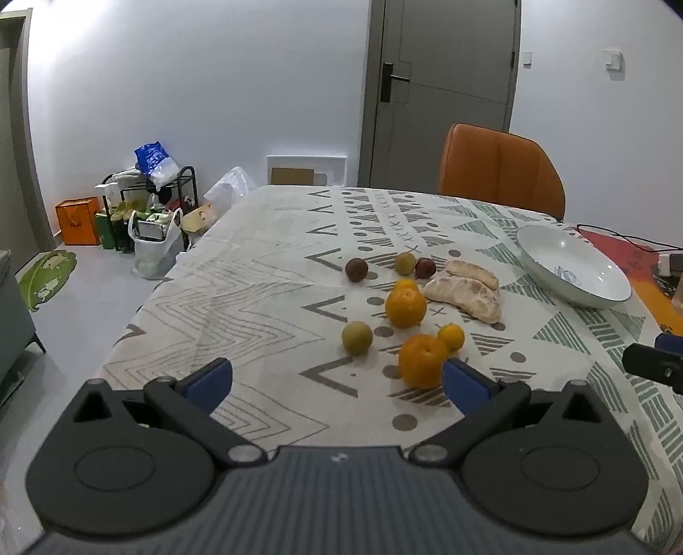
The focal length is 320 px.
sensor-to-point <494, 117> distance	1.54 metres
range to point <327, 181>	1.78 metres
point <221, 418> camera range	0.19 metres
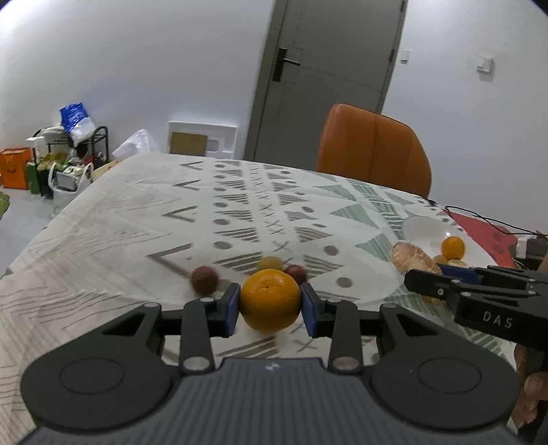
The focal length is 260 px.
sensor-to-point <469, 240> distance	0.34 metres
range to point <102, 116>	1.37 metres
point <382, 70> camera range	1.42 metres
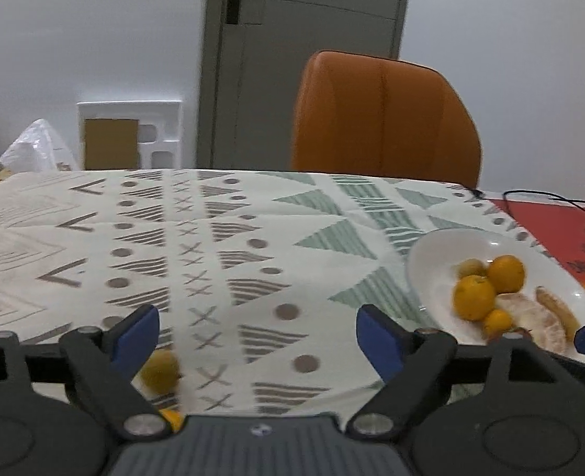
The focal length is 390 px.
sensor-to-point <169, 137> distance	1.59 metres
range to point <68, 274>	0.28 metres
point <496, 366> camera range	0.08 metres
